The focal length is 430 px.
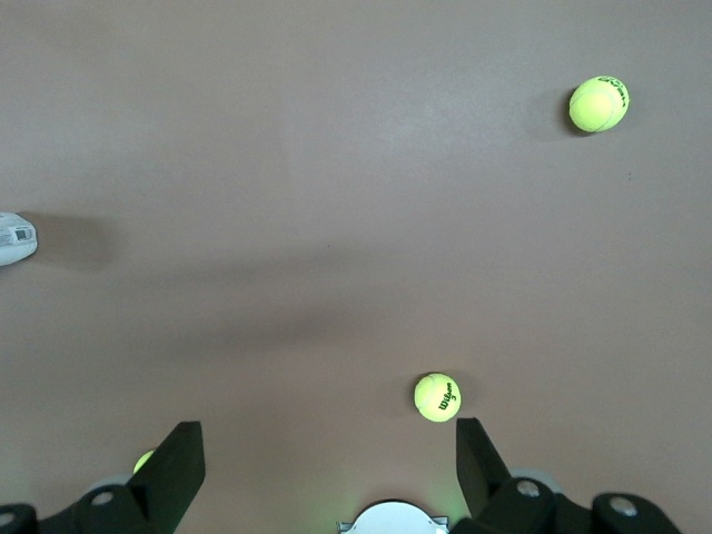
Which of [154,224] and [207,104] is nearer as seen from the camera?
[207,104]

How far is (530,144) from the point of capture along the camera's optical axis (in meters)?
0.589

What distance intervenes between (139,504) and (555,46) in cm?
65.5

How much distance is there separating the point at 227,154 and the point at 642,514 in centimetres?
61.2

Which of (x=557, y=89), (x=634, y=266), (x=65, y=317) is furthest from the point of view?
(x=65, y=317)

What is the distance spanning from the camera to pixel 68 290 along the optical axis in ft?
2.170

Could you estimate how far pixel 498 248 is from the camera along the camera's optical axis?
62.2cm

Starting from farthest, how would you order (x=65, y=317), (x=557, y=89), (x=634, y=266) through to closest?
1. (x=65, y=317)
2. (x=634, y=266)
3. (x=557, y=89)

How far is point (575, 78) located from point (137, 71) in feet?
1.954

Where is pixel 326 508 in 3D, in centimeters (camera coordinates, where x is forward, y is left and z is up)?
(72.9, 5.5, -40.9)

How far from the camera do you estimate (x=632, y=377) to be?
0.657 meters

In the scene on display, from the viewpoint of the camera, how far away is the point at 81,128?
1.998 ft

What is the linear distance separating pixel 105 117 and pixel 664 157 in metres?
0.782

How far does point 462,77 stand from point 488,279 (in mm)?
284

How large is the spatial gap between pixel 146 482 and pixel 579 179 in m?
0.631

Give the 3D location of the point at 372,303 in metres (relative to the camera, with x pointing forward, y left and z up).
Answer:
(0.648, -0.020, -0.052)

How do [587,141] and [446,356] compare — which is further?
[446,356]

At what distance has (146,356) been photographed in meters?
0.681

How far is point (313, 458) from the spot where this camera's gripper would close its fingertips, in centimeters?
60.4

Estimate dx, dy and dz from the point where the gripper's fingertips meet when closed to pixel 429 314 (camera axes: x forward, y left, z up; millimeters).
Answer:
(484, -118, -9)

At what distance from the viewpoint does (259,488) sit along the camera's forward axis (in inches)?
28.51

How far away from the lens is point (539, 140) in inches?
23.15

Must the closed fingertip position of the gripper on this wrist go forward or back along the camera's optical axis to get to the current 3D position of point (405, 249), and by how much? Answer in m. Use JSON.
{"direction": "forward", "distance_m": 0.464}

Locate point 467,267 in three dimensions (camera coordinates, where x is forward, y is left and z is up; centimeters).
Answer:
(63.0, -16.0, 0.2)

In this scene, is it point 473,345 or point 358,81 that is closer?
point 358,81

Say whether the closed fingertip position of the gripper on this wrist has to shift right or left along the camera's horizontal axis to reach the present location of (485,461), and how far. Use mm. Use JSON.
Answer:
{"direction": "right", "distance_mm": 46}

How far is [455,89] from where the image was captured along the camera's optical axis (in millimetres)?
578
